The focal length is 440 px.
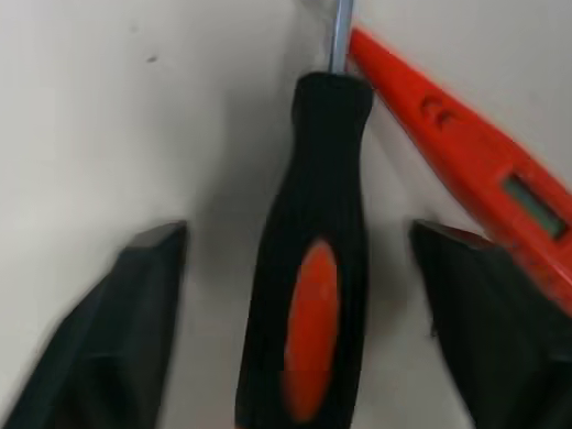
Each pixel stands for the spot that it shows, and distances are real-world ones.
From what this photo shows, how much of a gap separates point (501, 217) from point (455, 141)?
0.019 meters

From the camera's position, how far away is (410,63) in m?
0.104

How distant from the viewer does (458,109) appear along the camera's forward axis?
0.099 m

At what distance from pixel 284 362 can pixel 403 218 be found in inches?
1.88

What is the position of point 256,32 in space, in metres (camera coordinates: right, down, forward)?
(-0.007, -0.045, 0.105)

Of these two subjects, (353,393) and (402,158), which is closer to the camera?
(353,393)

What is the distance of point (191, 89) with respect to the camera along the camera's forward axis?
104mm

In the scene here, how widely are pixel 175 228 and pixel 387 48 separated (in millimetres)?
66

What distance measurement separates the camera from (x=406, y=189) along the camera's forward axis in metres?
0.111

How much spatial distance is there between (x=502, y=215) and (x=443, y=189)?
0.020 metres

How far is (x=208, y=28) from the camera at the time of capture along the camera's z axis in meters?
0.106

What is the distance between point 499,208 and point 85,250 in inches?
3.67

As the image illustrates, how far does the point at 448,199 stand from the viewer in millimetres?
111

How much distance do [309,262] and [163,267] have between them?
2.9 cm

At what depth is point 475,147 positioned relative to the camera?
97mm

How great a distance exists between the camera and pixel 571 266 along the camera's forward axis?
0.300ft

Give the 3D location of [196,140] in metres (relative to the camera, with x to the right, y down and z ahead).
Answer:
(-0.021, -0.018, 0.103)

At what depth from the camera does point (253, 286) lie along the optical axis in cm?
9.0

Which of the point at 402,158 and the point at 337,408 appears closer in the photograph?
the point at 337,408

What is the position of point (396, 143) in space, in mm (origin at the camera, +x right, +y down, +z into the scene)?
(28, -18, 112)

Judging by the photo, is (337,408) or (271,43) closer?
(337,408)
